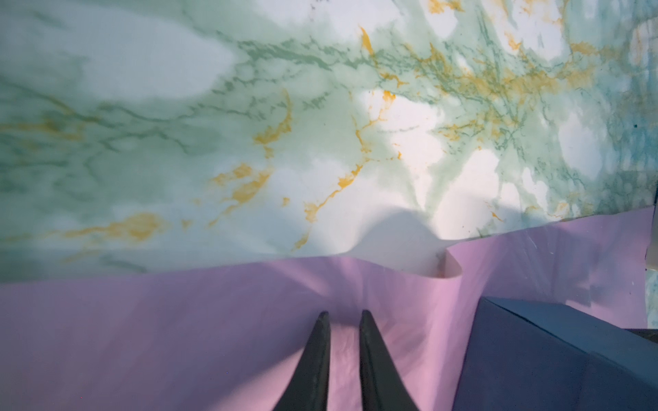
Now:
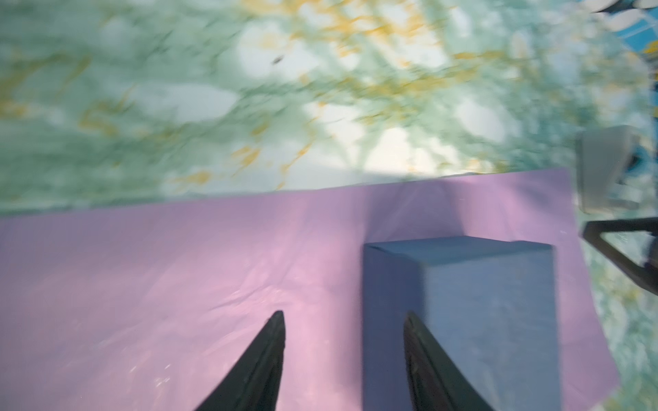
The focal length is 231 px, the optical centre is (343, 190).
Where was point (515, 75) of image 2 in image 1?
[625, 88]
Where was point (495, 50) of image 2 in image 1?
[615, 47]
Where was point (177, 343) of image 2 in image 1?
out of view
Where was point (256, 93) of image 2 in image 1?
[274, 56]
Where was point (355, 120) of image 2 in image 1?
[434, 131]
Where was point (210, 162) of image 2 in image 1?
[164, 195]
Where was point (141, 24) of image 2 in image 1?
out of view
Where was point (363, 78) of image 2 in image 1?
[457, 59]
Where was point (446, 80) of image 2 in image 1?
[557, 82]
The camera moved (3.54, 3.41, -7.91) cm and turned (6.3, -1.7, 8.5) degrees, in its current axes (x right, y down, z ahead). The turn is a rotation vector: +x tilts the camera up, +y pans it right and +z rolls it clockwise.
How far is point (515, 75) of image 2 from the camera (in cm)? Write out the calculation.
In image 1: (625, 88)
Lens distortion: small, but non-square pixels can throw off triangulation
Depth by eye ≈ 29.5 cm
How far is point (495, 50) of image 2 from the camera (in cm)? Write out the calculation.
In image 1: (615, 47)
Lens distortion: small, but non-square pixels can throw off triangulation
Depth by eye ≈ 28.1 cm
